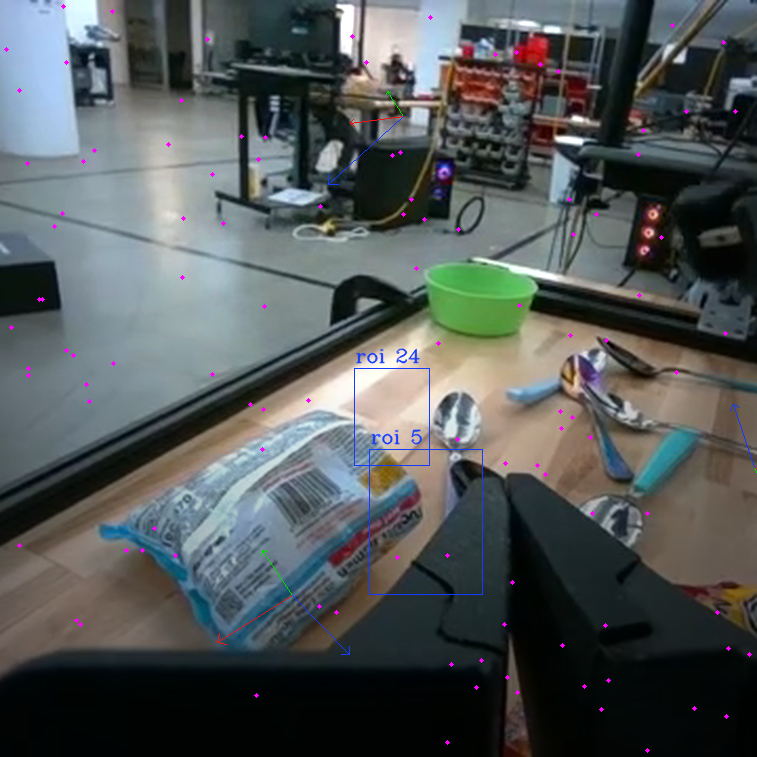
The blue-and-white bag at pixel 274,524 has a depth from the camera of 30.1 cm.
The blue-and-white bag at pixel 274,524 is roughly 11.4 cm across.
